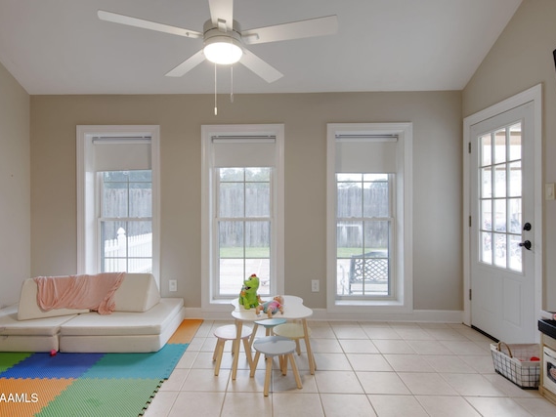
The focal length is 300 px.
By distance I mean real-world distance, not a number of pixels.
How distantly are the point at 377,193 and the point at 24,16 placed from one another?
3.73m

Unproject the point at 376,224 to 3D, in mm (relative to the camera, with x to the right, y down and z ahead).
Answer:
(1127, 180, 3507)

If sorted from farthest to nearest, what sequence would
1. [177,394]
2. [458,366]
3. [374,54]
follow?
[374,54] → [458,366] → [177,394]

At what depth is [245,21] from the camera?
250 cm

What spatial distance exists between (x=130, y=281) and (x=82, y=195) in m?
1.16

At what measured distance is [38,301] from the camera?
260cm

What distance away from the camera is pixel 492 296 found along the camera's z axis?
288 centimetres

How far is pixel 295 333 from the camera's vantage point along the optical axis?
227 cm

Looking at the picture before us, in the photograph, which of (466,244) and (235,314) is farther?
(466,244)

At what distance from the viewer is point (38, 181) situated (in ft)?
10.5

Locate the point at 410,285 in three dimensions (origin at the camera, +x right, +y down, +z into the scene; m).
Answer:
(1.42, 0.83, 3.30)

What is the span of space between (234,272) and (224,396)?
1621 mm

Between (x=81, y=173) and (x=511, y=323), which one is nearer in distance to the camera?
(x=511, y=323)

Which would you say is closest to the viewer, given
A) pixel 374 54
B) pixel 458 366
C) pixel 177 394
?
pixel 177 394

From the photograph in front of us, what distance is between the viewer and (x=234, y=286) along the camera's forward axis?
3473mm

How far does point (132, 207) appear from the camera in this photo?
11.2 ft

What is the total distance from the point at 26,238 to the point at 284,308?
9.69ft

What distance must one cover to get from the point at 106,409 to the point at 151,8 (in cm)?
289

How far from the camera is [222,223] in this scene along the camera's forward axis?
345 cm

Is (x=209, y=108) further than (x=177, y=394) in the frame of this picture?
Yes

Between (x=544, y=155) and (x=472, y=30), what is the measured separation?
1248 mm

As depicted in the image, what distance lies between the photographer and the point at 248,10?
2415mm

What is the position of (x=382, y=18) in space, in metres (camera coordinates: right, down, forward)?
(0.87, -1.59, 2.55)
